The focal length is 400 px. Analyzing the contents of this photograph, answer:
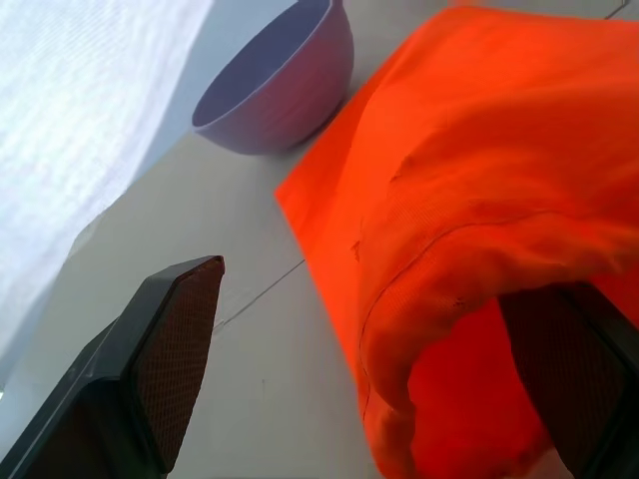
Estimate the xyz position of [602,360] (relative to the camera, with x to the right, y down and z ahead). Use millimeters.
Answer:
(45, 19, 62)

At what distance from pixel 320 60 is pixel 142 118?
561mm

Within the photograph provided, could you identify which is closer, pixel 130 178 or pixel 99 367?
pixel 99 367

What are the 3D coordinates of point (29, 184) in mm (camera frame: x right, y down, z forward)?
(-511, -101, 688)

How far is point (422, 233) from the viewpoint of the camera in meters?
0.069

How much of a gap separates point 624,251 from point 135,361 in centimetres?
8.0

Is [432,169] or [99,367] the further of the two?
[432,169]

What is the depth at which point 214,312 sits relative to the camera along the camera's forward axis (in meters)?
0.095

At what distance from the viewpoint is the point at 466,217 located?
0.068m

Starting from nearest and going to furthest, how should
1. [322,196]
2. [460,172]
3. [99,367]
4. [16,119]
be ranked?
1. [99,367]
2. [460,172]
3. [322,196]
4. [16,119]

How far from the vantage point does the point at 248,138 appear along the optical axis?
0.897 feet

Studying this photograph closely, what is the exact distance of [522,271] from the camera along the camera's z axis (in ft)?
0.208

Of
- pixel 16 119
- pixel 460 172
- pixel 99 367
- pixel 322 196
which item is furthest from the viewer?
pixel 16 119

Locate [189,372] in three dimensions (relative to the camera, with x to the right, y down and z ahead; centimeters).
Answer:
(-2.5, 2.6, 7.7)

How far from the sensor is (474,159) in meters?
0.083

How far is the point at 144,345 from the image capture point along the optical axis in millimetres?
61

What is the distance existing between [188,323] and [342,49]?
23.4 cm

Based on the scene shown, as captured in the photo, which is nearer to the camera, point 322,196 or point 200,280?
point 200,280

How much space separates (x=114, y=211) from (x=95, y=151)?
0.203 metres

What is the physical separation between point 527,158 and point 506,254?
1.12 inches

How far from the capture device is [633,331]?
0.202 ft

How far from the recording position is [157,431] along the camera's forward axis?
0.064m

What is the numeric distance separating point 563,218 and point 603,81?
0.046 metres
